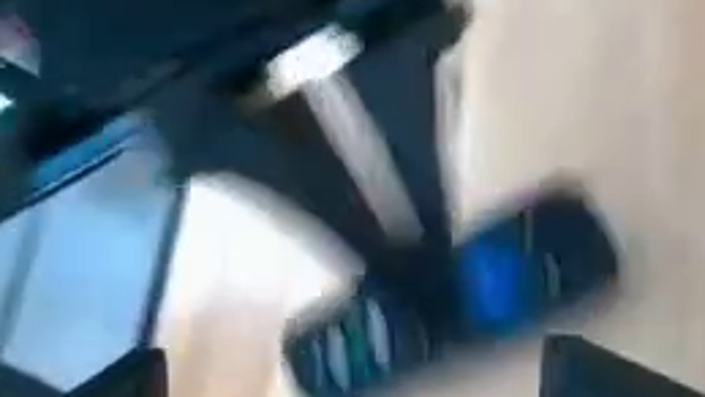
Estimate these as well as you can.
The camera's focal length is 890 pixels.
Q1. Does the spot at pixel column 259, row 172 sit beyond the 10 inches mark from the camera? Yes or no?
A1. No.

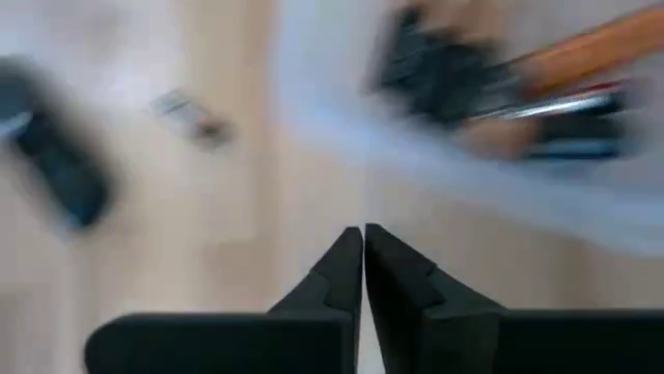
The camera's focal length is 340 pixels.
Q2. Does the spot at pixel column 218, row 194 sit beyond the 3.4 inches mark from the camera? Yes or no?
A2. Yes.

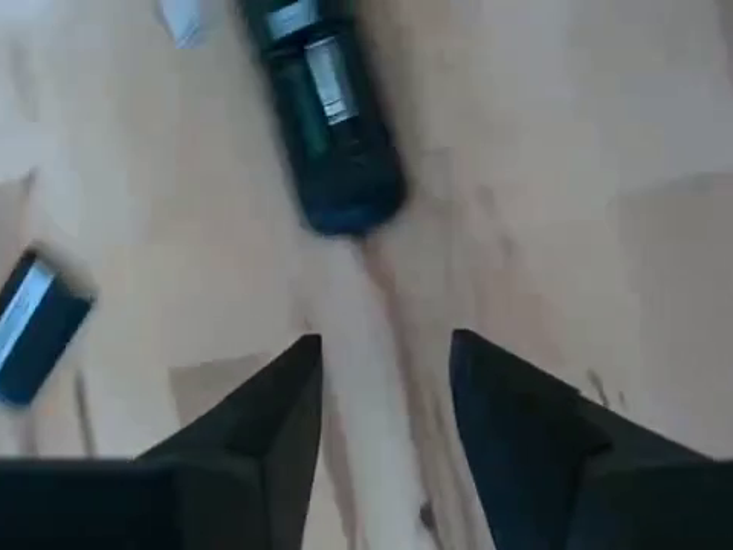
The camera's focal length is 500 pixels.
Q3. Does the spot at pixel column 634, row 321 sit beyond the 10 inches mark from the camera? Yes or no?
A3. No.

